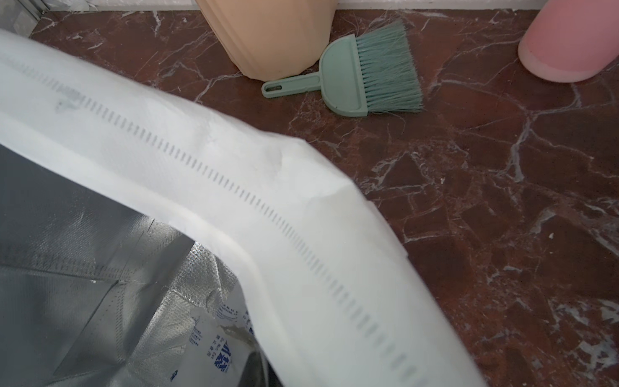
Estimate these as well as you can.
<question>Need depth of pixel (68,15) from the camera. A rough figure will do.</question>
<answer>20 in.</answer>
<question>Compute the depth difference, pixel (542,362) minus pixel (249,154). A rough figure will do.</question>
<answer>7 in.</answer>
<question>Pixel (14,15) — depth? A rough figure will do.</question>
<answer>20 in.</answer>
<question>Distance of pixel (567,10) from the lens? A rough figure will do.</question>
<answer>13 in.</answer>
